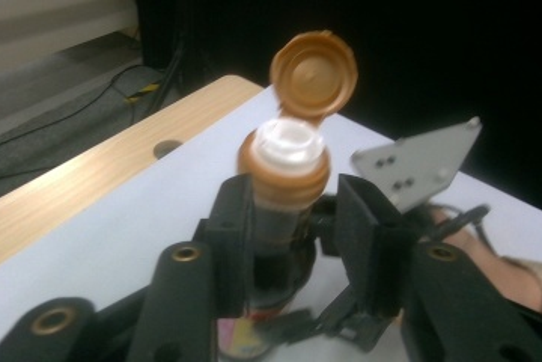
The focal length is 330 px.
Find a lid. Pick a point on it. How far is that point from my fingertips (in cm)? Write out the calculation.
Where the fingertips would meet: at (291, 202), depth ≈ 11.4 cm
Lid: at (318, 76), depth ≈ 14.3 cm
Ahead = object depth - fingertip depth = 14.3 - 11.4 = 2.9 cm
Right of the fingertips ≈ 1.4 cm
Down from the fingertips ≈ -5.4 cm
Straight-line distance = √(ahead² + right² + down²) = √(2.9² + 1.4² + (-5.4)²) = 6.3 cm
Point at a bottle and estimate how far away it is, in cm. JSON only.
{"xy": [283, 156], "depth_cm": 13.1}
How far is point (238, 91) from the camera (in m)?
0.62
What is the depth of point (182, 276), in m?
0.06
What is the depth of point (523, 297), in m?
0.21
